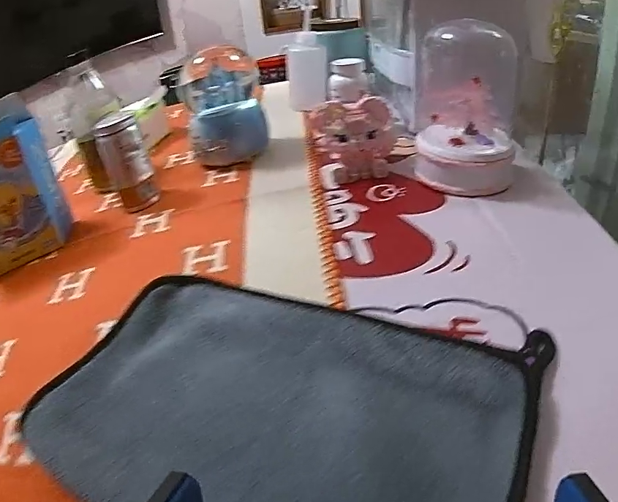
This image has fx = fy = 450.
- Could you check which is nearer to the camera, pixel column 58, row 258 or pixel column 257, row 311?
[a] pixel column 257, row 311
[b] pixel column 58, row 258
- a
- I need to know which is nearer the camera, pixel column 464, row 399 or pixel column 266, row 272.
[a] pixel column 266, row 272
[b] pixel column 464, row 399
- b
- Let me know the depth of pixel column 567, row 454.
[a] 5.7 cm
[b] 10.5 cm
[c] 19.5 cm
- c
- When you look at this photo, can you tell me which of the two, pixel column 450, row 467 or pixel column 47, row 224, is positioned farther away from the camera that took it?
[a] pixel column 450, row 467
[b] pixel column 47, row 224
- b
